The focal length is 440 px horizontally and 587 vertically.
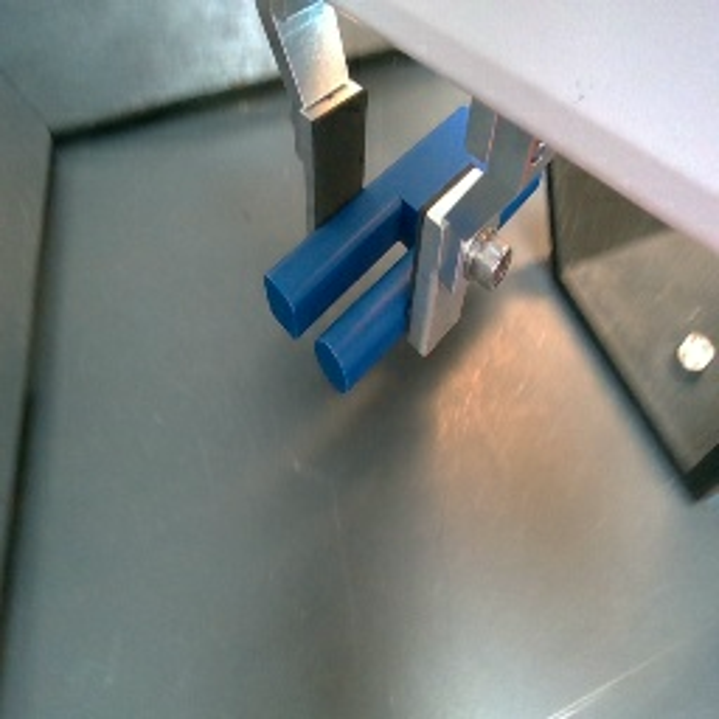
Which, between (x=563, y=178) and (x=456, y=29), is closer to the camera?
(x=456, y=29)

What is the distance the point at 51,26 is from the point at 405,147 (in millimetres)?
183

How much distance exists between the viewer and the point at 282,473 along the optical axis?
0.15 metres

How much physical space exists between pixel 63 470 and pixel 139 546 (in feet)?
0.12

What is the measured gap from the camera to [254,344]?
0.17 metres

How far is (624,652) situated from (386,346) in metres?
0.10

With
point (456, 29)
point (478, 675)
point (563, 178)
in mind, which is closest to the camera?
point (456, 29)

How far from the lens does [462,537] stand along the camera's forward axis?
137 millimetres

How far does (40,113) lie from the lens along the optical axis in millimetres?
221

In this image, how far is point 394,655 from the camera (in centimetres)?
12.2

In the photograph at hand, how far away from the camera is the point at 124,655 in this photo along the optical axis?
12.3 centimetres

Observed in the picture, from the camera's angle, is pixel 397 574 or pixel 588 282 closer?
pixel 397 574

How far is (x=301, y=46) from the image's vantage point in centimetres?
13.3

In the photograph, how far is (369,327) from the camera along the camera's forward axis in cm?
14.3

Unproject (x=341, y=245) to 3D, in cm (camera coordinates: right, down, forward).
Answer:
(-0.4, -3.1, 15.6)

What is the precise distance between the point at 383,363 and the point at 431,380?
0.02 metres

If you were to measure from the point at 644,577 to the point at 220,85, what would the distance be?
0.25 metres

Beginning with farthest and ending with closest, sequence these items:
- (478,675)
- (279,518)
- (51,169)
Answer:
(51,169) > (279,518) > (478,675)

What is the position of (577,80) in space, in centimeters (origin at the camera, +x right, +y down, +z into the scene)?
(3.2, -3.0, 6.1)

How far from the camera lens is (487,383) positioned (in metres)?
0.16

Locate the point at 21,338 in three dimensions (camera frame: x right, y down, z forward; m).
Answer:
(-0.122, -0.007, 0.161)

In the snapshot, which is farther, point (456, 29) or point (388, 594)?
point (388, 594)

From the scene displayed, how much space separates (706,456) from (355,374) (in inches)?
4.31
